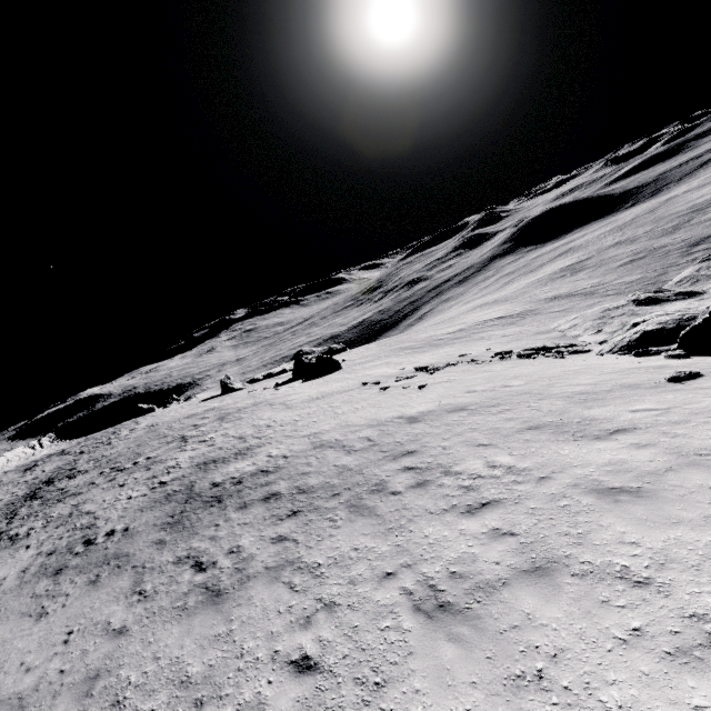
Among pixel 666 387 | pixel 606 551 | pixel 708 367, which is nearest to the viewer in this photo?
pixel 606 551

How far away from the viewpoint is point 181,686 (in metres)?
6.43

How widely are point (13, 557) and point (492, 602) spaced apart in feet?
75.2

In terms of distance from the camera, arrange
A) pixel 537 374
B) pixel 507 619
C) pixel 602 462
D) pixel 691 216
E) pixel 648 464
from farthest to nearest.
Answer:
1. pixel 691 216
2. pixel 537 374
3. pixel 602 462
4. pixel 648 464
5. pixel 507 619

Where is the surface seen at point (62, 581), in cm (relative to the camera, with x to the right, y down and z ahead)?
(-1033, 797, 1254)

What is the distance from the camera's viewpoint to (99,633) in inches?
348

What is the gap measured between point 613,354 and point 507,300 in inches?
1779

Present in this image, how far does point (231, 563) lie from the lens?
31.1 ft

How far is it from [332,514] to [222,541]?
3725 millimetres

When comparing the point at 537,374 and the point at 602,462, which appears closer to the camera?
the point at 602,462

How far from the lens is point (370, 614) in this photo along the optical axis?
6.25 meters

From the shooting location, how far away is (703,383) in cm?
1074

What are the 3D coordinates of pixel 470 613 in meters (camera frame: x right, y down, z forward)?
(1.80, 4.03, 5.55)

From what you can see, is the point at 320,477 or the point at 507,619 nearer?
the point at 507,619

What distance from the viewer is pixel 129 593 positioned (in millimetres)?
10039

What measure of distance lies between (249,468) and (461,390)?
10.8 metres

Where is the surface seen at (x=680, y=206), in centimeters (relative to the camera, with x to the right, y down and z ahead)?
(6604, -3037, 7225)

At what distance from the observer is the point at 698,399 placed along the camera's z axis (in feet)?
31.3

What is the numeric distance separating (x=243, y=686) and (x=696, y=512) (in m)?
8.00

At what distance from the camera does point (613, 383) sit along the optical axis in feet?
42.6

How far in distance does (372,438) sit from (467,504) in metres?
6.48

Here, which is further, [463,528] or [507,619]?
[463,528]

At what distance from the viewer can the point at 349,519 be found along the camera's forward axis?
30.8 ft
